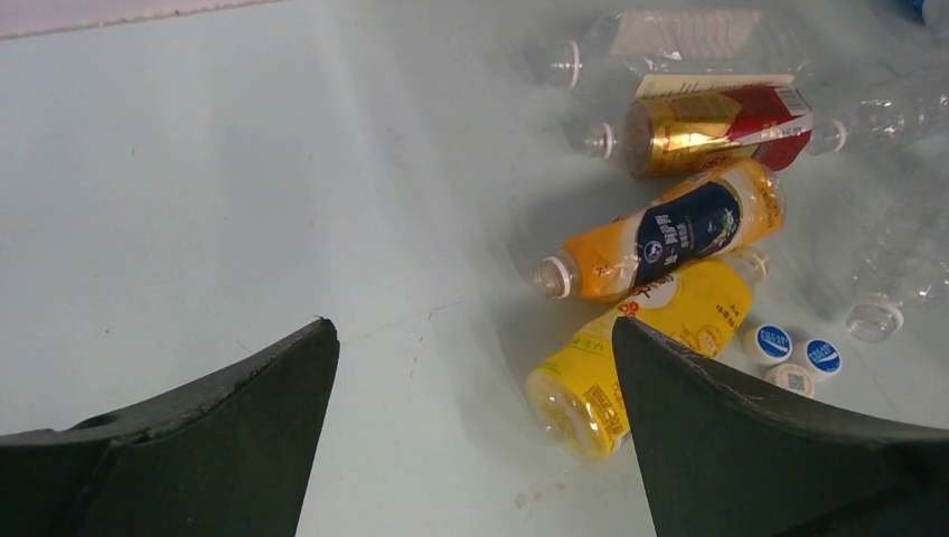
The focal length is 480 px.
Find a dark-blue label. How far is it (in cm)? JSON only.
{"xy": [689, 226], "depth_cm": 34.9}
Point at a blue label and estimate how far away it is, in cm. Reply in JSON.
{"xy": [821, 352], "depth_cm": 35.4}
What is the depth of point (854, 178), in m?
0.452
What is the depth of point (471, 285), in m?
0.376
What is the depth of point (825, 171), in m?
0.454
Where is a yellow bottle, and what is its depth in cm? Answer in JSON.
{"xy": [693, 304], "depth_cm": 33.1}
